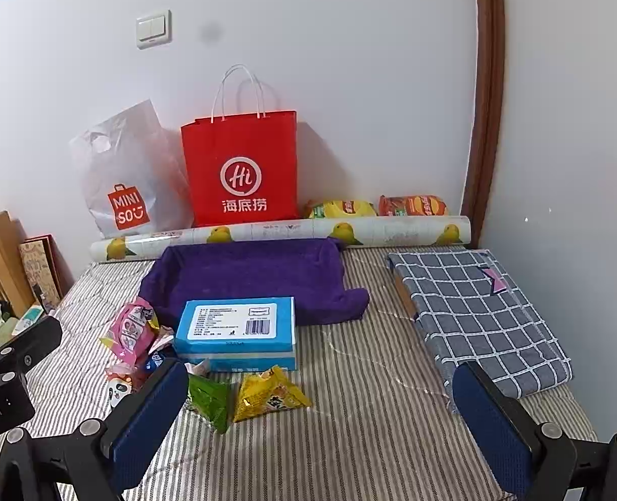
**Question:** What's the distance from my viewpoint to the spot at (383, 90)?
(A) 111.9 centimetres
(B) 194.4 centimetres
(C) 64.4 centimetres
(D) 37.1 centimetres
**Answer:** C

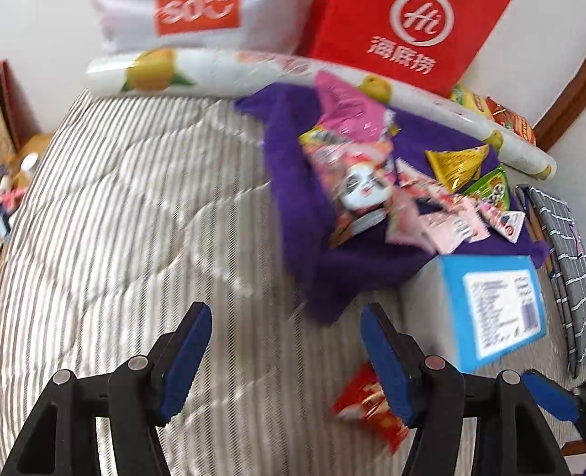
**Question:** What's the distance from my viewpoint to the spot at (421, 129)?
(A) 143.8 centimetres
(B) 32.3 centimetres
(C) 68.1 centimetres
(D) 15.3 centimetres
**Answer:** B

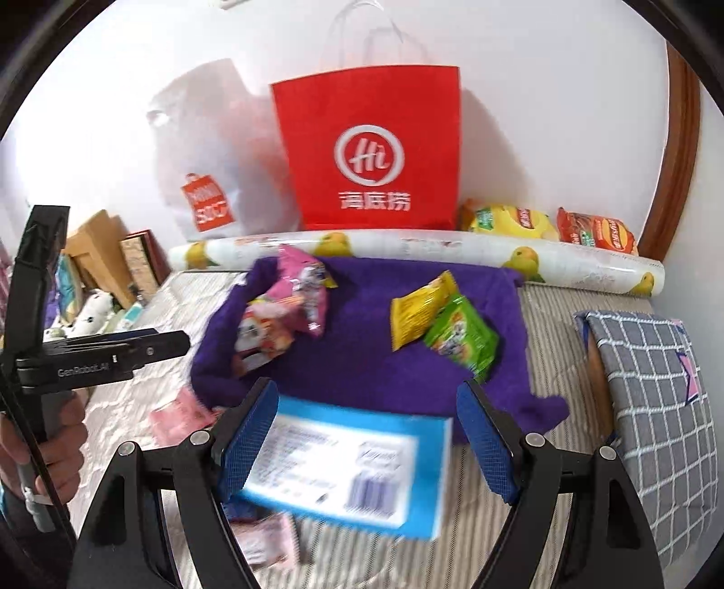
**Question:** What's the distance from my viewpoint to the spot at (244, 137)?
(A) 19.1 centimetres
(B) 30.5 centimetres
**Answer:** B

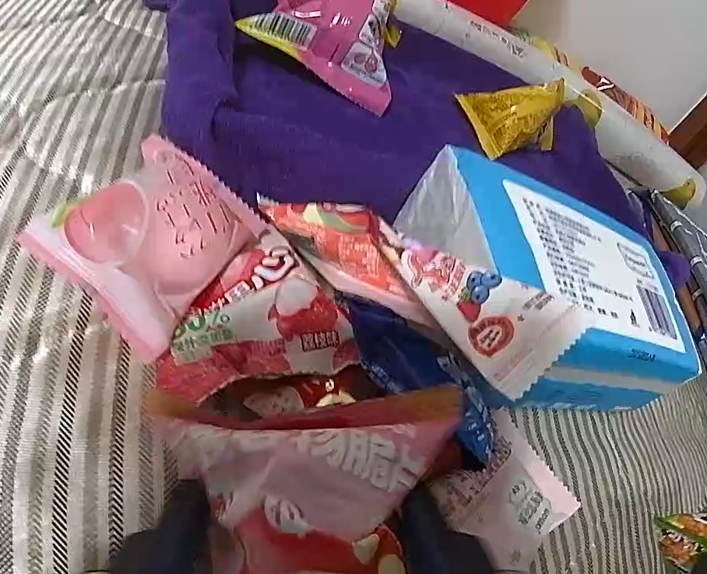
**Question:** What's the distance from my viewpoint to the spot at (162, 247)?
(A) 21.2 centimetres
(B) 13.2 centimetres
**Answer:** B

